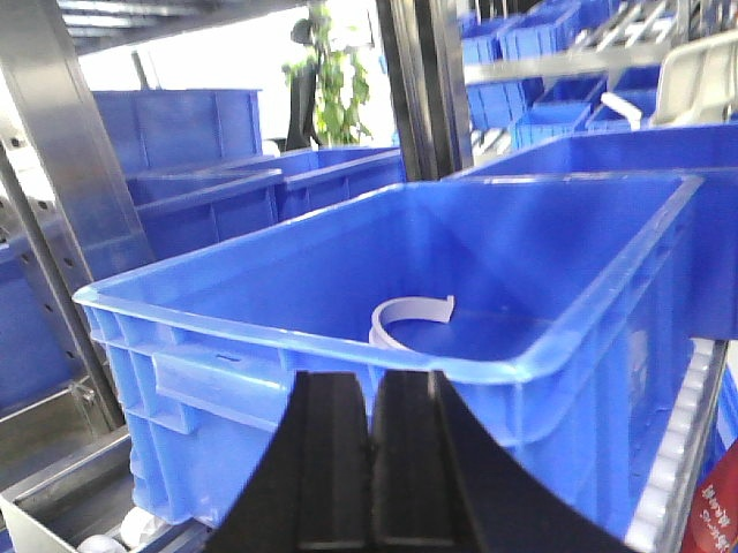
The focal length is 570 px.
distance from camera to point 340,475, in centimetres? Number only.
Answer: 8.5
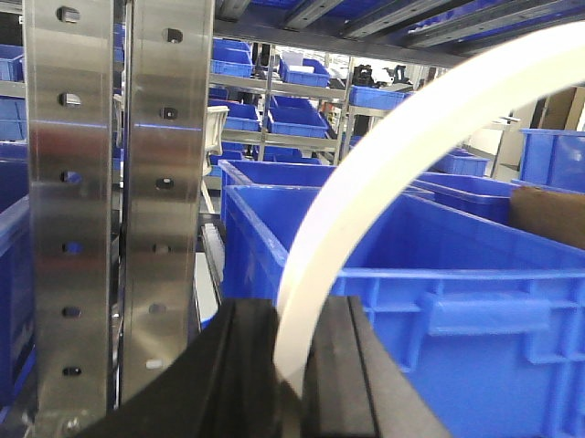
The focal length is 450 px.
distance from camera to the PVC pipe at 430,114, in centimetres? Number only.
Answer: 8.8
